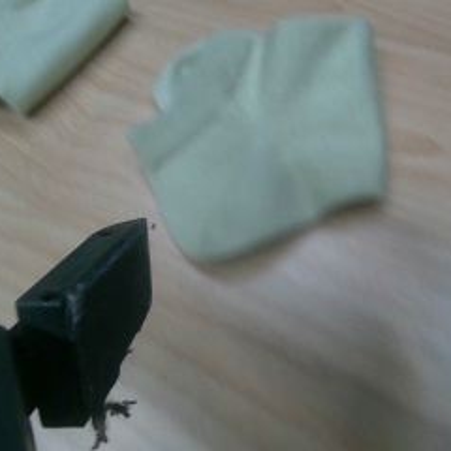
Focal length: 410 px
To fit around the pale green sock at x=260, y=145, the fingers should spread 10.4 centimeters.
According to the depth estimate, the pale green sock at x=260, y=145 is 16.5 centimeters from the camera.
